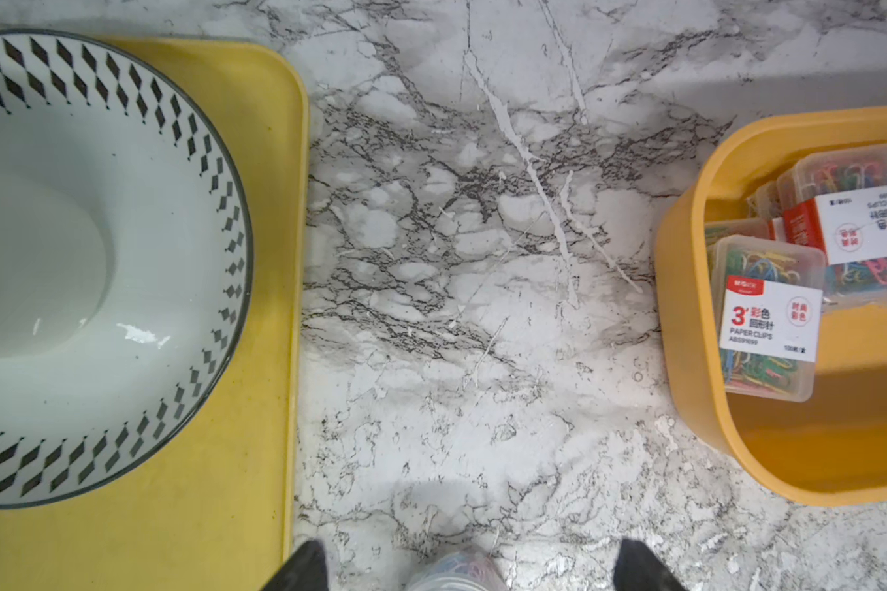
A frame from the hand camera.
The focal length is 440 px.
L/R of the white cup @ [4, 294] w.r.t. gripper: left
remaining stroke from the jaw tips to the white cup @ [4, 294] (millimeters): 94
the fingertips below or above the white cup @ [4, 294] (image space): below
